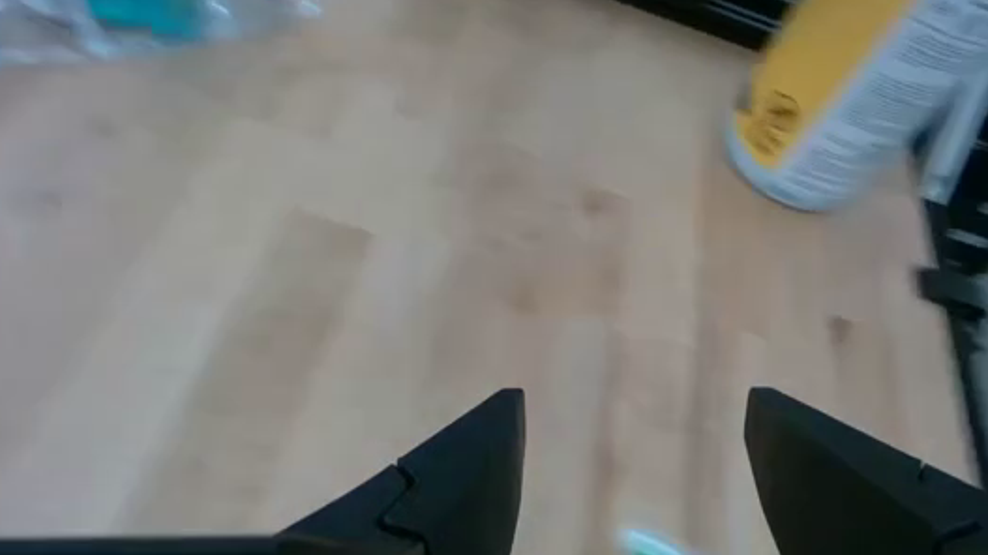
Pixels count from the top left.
<question>Which is closer to the gripper's fingertips, the green-bristled toothbrush or the yellow label? Tell me briefly.</question>
<answer>The nearer one: the green-bristled toothbrush.</answer>
